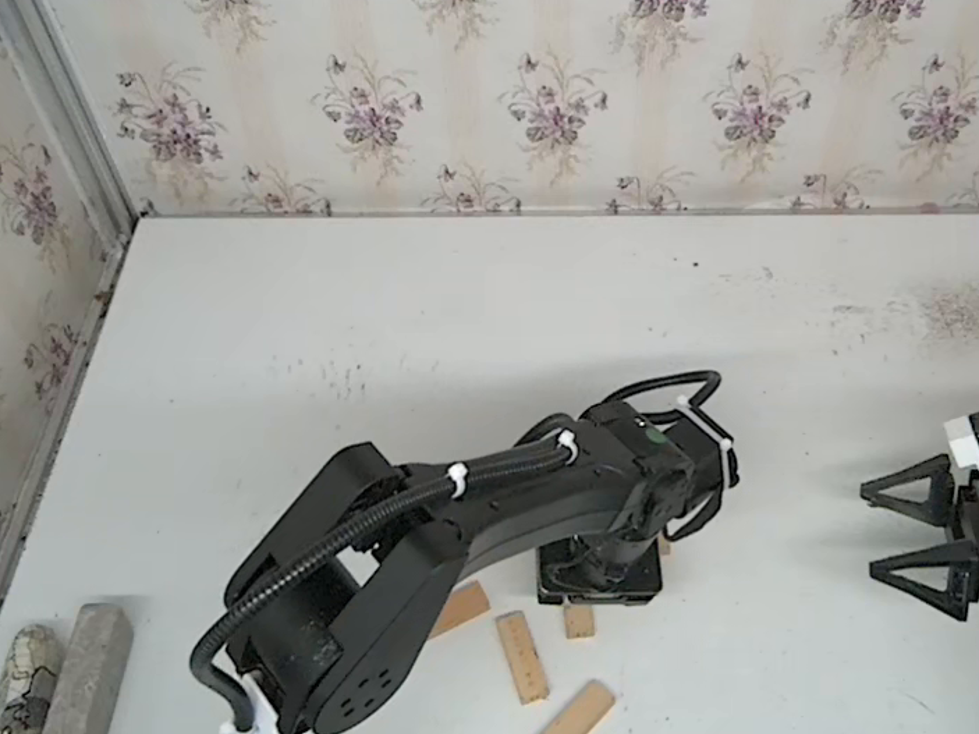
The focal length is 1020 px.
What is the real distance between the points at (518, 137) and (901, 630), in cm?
67.1
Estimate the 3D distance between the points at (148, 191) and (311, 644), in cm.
87.3
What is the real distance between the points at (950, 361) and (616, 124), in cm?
46.0
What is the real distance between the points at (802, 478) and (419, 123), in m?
0.580
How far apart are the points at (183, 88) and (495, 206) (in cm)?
37.9
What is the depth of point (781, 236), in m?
1.260
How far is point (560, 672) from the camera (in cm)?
88.2
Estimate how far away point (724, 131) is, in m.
1.198
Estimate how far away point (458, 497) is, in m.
0.550
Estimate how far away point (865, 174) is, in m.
1.247
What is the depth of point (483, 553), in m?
0.552
